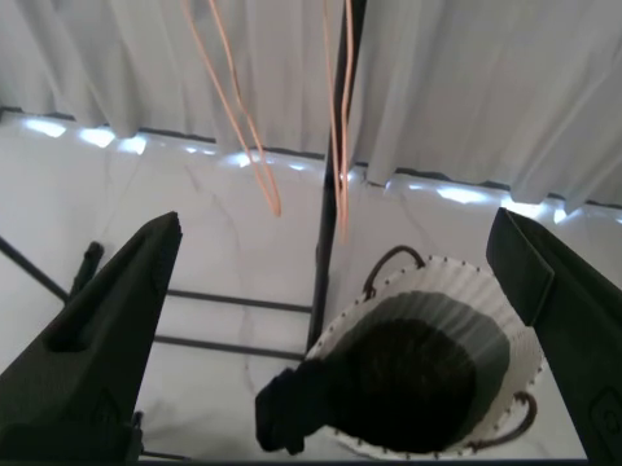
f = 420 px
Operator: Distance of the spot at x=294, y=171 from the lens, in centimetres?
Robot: 153 cm
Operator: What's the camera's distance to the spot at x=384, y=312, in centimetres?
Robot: 103 cm
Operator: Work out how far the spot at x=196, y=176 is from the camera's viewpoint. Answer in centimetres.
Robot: 149 cm
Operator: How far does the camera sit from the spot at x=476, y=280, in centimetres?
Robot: 88 cm
